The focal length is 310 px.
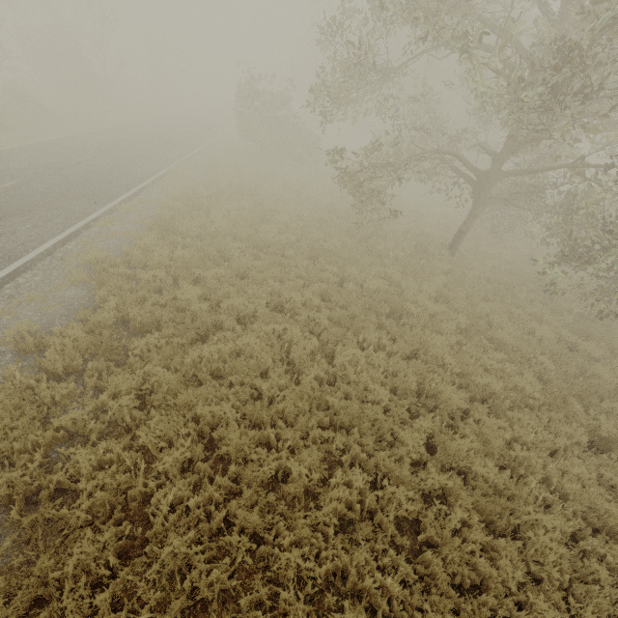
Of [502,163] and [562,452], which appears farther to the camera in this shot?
[502,163]

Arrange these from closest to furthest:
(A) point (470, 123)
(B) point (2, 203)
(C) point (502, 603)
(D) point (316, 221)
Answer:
1. (C) point (502, 603)
2. (B) point (2, 203)
3. (D) point (316, 221)
4. (A) point (470, 123)

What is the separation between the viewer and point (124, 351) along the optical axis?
6.16 meters

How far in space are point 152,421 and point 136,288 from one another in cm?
401

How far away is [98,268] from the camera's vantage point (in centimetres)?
852

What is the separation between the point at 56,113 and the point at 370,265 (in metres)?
27.3

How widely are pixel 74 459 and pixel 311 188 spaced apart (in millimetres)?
17520

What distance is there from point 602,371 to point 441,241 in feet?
28.7

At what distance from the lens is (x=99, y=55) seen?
3219cm

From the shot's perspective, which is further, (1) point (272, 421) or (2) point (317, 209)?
(2) point (317, 209)

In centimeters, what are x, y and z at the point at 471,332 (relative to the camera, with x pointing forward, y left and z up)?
(908, -478, -70)

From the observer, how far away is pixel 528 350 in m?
8.52

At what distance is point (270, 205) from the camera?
1515 cm

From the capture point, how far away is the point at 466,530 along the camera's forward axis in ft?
15.4

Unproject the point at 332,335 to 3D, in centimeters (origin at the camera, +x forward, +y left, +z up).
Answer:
(806, -62, -69)

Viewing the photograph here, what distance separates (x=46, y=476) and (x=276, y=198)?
563 inches

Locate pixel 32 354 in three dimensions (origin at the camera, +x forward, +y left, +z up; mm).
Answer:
(6066, 5431, -900)

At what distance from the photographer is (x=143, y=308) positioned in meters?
7.04

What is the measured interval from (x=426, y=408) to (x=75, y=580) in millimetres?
6440

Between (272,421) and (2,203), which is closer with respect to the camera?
(272,421)

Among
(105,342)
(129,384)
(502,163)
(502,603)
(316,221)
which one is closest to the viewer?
(502,603)

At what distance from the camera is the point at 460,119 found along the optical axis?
90.3ft

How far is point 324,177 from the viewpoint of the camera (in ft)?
74.7
